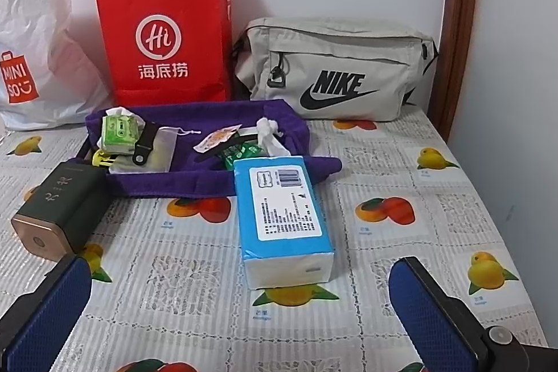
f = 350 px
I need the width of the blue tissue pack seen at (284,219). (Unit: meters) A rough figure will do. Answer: It's about 0.09 meters across.
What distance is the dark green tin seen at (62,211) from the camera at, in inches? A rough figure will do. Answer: It's 14 inches away.
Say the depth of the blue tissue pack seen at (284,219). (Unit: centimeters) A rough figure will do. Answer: About 36 centimeters.
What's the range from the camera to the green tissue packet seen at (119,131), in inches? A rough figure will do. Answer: It's about 20 inches away.
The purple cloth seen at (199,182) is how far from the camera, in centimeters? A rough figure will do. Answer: Estimated at 46 centimeters.
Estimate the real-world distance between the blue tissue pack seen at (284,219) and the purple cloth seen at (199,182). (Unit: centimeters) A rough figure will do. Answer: My estimate is 15 centimeters.
